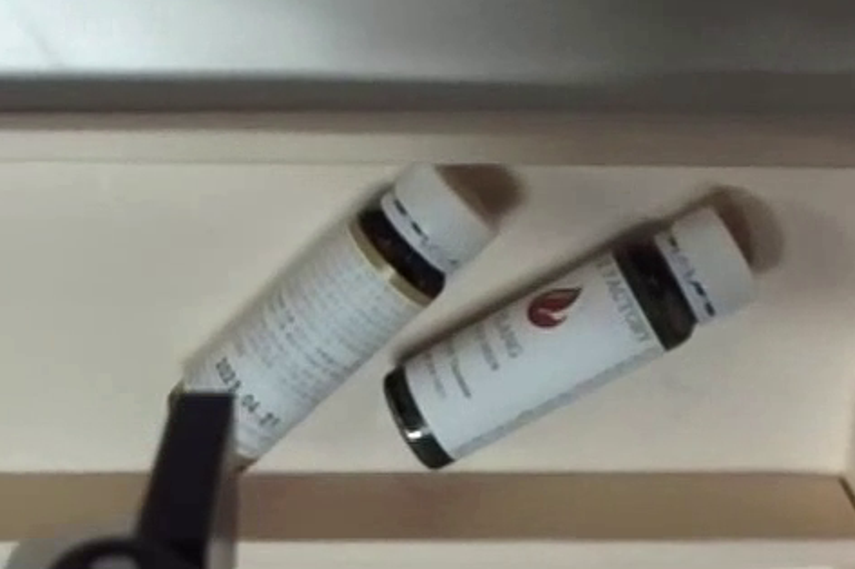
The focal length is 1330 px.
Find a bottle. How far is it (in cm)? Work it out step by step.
Location: (622, 307)
Endpoints: (399, 425), (739, 247)
Size in the image = sqrt((739 - 399)^2 + (425 - 247)^2) = 384 px
Physical size ≈ 7.8 cm
Distance = focal length * physical size / size in the image = 1330 * 7.8 / 384 = 27.0 cm
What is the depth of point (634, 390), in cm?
29.5
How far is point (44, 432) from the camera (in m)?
0.302
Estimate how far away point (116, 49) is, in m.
0.272
